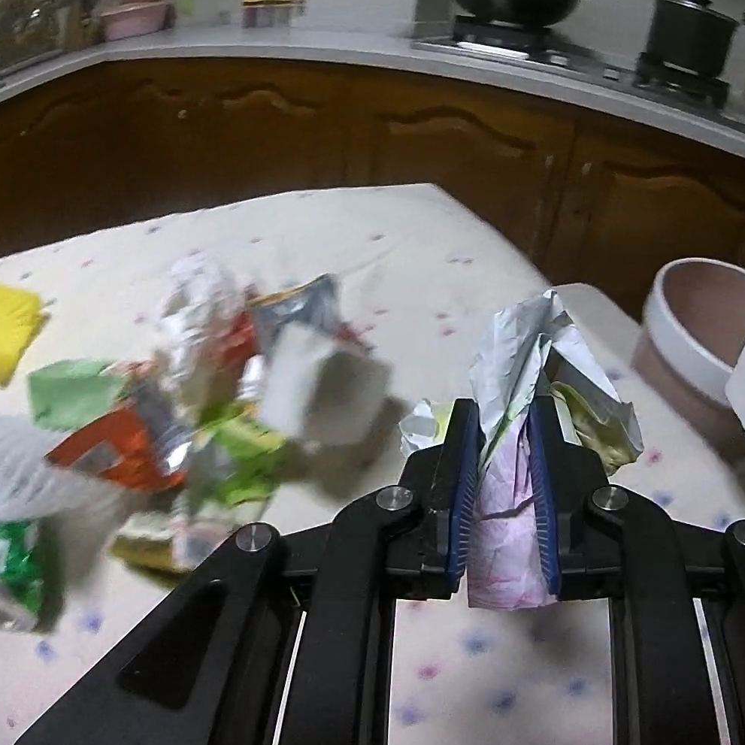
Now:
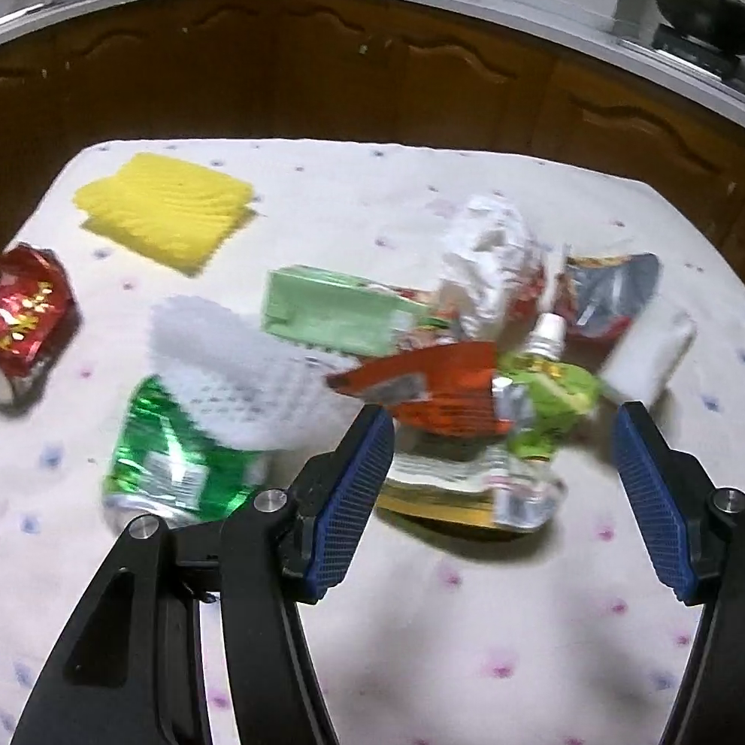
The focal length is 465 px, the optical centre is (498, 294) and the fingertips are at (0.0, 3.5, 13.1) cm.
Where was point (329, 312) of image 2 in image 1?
[74, 397]
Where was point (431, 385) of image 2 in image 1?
[119, 450]
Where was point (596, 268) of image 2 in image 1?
[280, 301]
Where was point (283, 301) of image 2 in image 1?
[39, 398]
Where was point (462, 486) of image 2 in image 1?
[164, 534]
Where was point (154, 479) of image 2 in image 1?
out of view
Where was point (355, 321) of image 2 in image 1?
[90, 401]
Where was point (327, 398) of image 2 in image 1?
[52, 472]
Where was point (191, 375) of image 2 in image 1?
out of view
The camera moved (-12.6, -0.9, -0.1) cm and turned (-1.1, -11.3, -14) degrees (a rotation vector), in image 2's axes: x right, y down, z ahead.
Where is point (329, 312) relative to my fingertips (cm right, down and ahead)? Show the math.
Same point in image 1: (74, 397)
Lens distortion: too large to triangulate
Depth by eye ~ 22.0 cm
Right of the camera ~ -8.4 cm
Down from the camera ~ 0.9 cm
Offset = (right, down, depth) - fingertips = (-8.4, 0.9, 22.0) - (0.0, 3.5, 13.1) = (-8.4, -2.6, 8.9) cm
Between the fingers? no
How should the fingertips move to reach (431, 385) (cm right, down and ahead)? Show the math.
Same point in image 1: (119, 450)
Lens distortion: too large to triangulate
Depth by eye ~ 18.5 cm
Right of the camera = (x - centre x) * depth / focal length = (431 - 498) * 18.5 / 465 = -2.7 cm
Down from the camera = (y - centre y) * depth / focal length = (385 - 294) * 18.5 / 465 = 3.6 cm
Offset = (right, down, depth) - fingertips = (-2.7, 3.6, 18.5) - (0.0, 3.5, 13.1) = (-2.7, 0.1, 5.4) cm
Between the fingers? no
